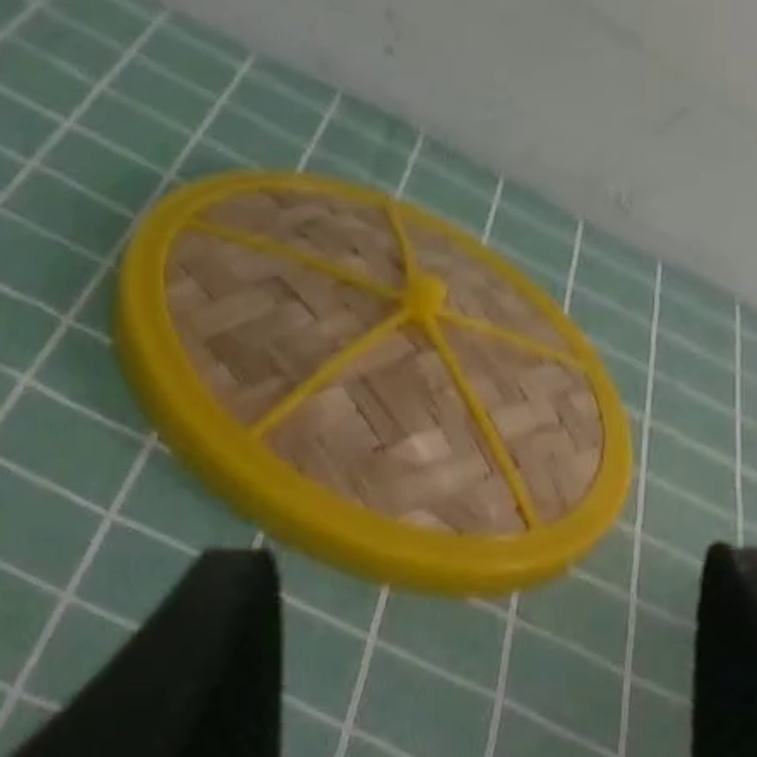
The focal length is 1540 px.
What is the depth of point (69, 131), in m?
0.630
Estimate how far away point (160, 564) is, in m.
0.472
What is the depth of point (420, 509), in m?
0.525
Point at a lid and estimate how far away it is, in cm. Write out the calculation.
Pixel: (365, 381)
Opposite edges: (119, 279), (628, 491)
Apparent size = sqrt((628 - 119)^2 + (491 - 279)^2) = 551 px
Actual size ≈ 20.9 cm
Distance = focal length * actual size / apparent size = 1540 * 20.9 / 551 = 58.4 cm
